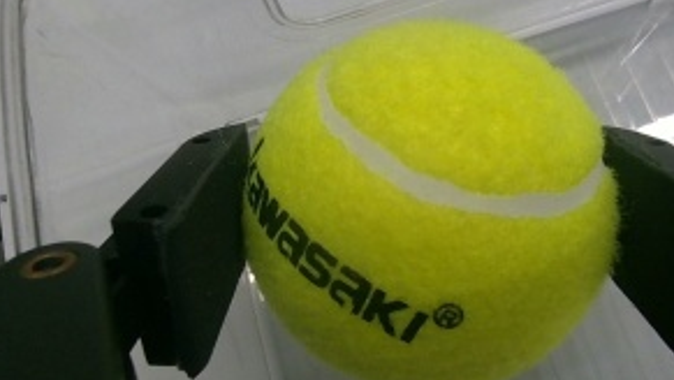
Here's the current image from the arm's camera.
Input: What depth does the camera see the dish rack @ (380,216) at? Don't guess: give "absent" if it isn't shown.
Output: absent
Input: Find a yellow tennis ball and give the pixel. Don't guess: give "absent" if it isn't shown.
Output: (431,205)
